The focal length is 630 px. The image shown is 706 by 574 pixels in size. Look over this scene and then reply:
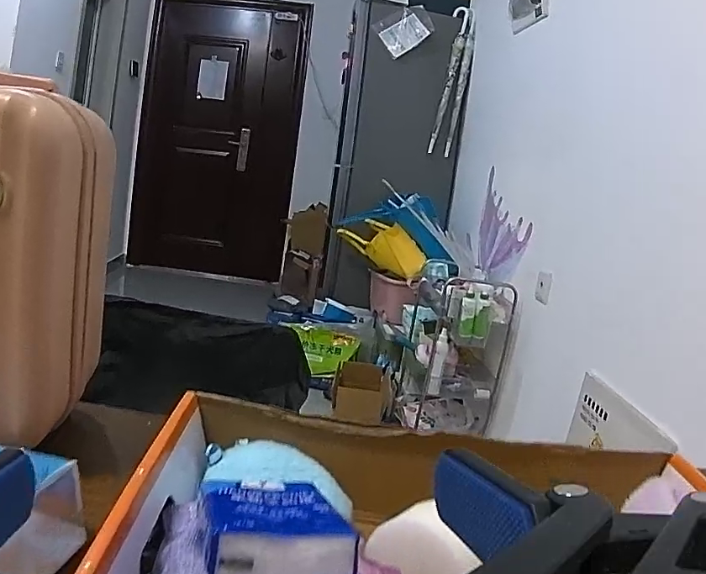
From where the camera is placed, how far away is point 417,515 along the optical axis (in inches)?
11.47

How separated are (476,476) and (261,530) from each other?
0.344ft

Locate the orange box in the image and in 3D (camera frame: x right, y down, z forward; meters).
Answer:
(114,524), at (-0.087, 0.090, 0.211)

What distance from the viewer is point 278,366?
3.747 feet

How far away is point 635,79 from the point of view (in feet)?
4.447

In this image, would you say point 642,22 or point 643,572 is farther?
point 642,22

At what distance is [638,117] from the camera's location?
4.394ft

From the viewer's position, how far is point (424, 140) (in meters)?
2.916

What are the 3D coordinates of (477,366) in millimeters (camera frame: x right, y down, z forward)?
(413, 256, 2028)

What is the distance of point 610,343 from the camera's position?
1.388 meters

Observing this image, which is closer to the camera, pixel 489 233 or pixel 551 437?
pixel 551 437

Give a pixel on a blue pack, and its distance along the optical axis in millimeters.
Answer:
(282, 534), 204 millimeters

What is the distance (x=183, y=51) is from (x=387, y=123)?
2.274m

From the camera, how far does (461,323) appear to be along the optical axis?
1.884 m

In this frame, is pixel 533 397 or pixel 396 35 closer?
pixel 533 397

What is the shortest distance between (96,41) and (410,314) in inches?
106.28

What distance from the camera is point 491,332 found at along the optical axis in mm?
1985

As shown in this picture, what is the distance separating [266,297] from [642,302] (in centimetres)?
334.5

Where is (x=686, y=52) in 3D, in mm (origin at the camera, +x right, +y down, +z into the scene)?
(725, -484, 1131)
